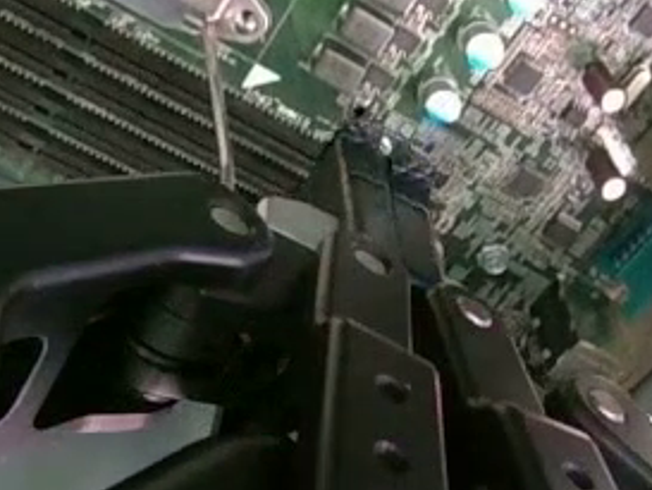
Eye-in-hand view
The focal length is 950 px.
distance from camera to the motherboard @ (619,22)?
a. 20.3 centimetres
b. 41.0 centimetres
a. 20.3 centimetres
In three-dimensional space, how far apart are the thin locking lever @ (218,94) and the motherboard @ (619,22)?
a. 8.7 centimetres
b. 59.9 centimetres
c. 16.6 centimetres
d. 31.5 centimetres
a. 8.7 centimetres
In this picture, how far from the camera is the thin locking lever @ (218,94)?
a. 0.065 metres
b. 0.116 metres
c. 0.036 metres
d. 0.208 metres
d. 0.208 metres
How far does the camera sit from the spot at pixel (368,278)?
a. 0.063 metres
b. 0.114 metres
b. 0.114 metres
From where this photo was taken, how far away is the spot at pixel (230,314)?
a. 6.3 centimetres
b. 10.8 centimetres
b. 10.8 centimetres
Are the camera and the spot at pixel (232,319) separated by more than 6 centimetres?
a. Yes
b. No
a. Yes
